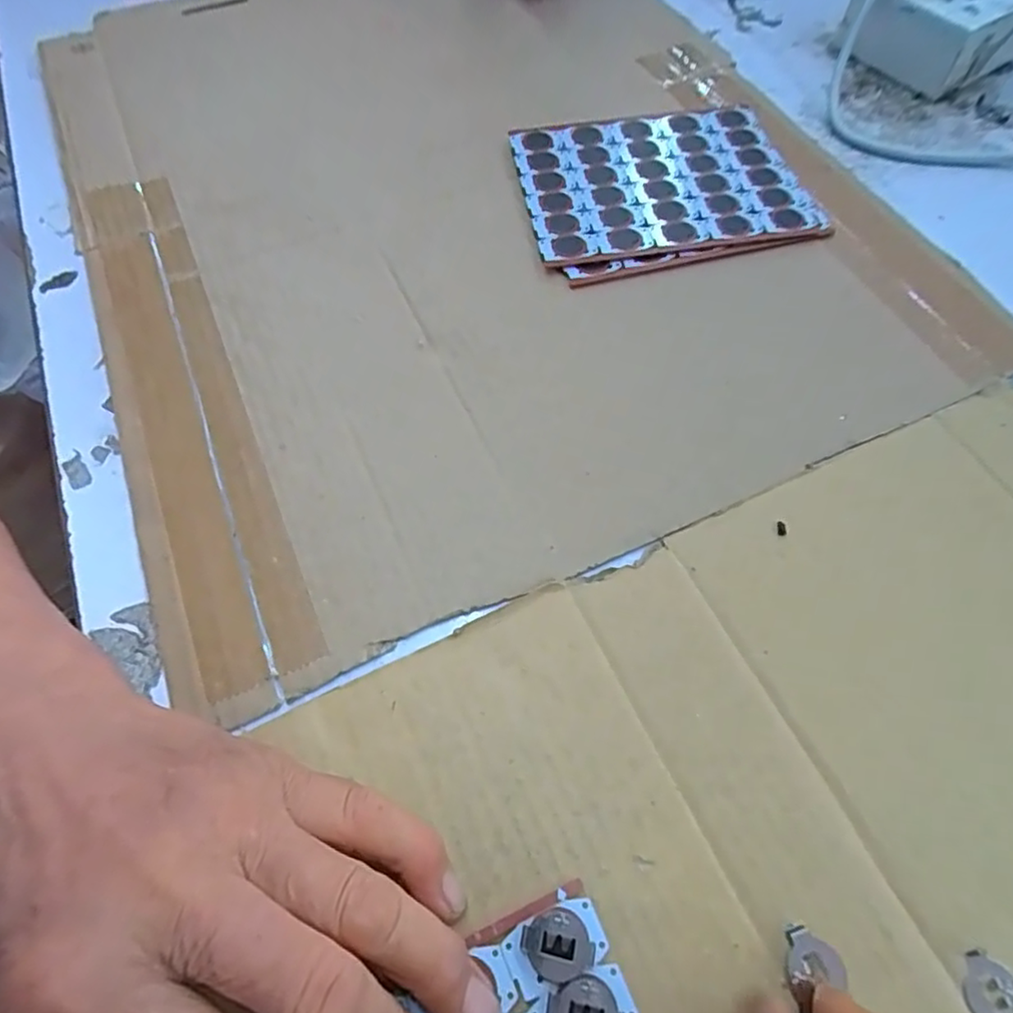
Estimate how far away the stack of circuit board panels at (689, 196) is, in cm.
34.4
